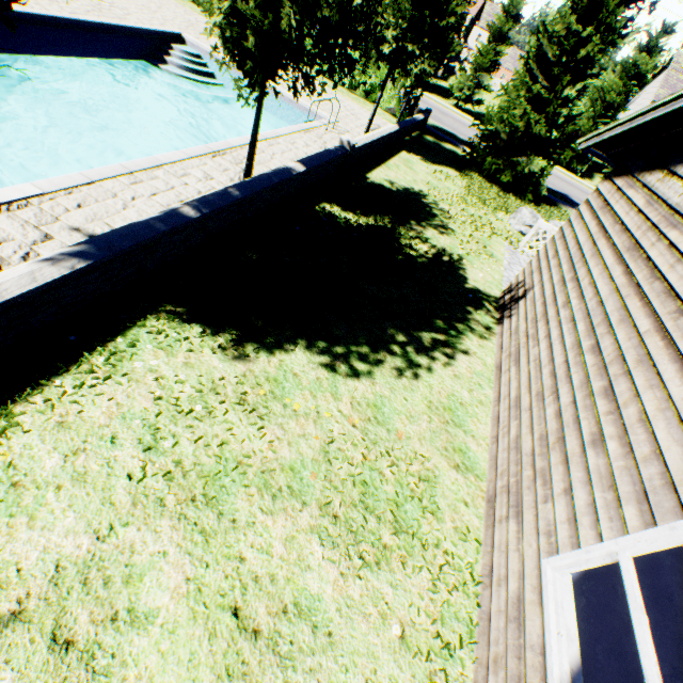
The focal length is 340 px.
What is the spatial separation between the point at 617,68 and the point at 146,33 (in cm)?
3471

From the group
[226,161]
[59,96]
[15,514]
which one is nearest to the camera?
[15,514]

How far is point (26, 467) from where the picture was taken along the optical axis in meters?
3.13

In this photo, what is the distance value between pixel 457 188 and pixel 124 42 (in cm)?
1407

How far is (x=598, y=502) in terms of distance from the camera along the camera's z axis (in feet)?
10.2

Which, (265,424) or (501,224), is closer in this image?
(265,424)

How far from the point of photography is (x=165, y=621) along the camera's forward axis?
280 cm

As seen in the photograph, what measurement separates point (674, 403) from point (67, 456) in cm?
557

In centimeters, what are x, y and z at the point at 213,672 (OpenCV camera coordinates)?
(-101, 263, 271)

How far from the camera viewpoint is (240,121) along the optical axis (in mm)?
14664

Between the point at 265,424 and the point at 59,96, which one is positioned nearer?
the point at 265,424

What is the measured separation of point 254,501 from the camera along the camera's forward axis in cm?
364

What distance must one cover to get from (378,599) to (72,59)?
17.6 meters

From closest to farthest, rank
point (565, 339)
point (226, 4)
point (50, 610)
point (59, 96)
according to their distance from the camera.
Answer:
point (50, 610) < point (565, 339) < point (226, 4) < point (59, 96)

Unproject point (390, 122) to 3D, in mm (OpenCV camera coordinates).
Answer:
(2617, -11820, 18406)

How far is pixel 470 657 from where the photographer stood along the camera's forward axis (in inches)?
134

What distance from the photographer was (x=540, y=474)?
3.99 metres

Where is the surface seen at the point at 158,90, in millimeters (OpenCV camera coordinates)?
(-7461, -10246, 13922)

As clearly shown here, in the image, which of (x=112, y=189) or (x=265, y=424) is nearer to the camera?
(x=265, y=424)

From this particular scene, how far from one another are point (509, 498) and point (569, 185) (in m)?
31.5

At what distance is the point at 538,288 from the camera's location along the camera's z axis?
699 centimetres

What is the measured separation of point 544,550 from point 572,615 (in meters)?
0.50

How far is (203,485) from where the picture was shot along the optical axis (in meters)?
3.56
